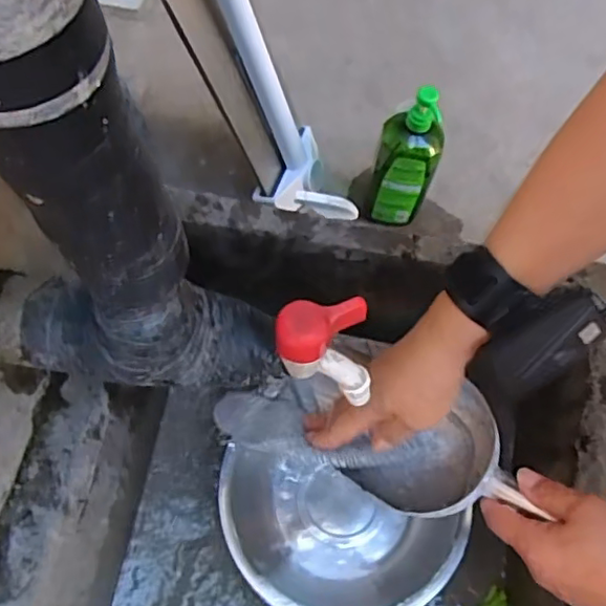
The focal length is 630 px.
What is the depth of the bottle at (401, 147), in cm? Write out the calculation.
Edges: (423, 85), (395, 226)
Real size ≈ 22.2 cm
Apparent size = √((423 − 395)² + (226 − 85)²) = 144 px
Depth = focal length × real size / apparent size = 630 × 22.2 / 144 = 97.1 cm
